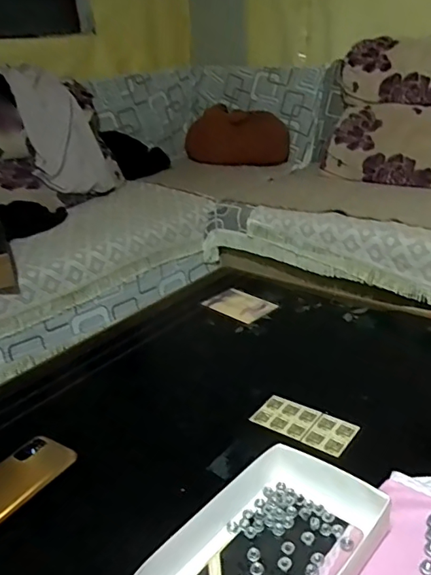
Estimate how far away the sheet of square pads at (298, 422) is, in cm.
64.2
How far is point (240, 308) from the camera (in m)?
0.935
